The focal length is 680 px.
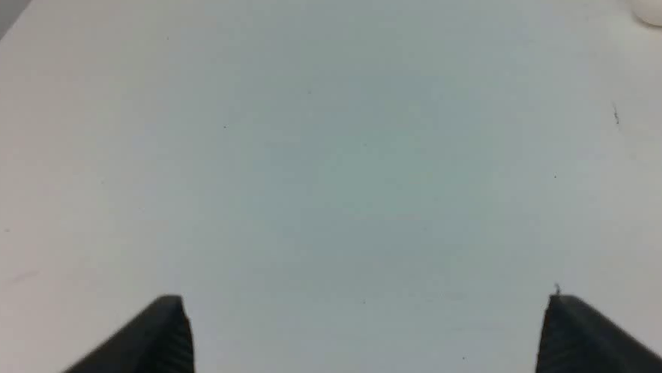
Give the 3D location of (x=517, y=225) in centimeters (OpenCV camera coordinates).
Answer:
(8.3, 1.7, 29.9)

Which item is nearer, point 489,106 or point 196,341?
point 196,341

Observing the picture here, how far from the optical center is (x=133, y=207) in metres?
0.342

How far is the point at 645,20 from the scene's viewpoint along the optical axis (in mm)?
384

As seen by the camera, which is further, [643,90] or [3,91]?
[3,91]

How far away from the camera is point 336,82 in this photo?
0.394m

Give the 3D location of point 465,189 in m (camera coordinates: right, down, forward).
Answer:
(0.064, 0.001, 0.319)

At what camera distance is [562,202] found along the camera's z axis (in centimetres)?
30.5

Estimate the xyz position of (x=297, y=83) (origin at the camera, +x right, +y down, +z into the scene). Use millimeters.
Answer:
(-20, -61, 398)

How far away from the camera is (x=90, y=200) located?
1.149ft

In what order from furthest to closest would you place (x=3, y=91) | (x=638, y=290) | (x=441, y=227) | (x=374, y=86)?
1. (x=3, y=91)
2. (x=374, y=86)
3. (x=441, y=227)
4. (x=638, y=290)

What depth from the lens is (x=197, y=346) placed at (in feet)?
0.914

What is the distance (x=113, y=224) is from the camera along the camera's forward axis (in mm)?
336

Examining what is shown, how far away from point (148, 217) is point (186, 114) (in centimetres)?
8.0

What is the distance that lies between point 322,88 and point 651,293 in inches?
8.19

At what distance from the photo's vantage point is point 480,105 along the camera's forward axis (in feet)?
1.187

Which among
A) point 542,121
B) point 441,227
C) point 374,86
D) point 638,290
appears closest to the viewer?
point 638,290

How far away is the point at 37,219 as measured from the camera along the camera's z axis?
1.134 feet

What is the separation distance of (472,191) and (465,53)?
0.114 metres

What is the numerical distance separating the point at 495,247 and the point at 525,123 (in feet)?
0.278

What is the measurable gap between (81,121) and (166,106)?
5.0 centimetres

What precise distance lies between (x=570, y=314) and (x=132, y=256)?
9.83 inches

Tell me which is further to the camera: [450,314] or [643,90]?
[643,90]
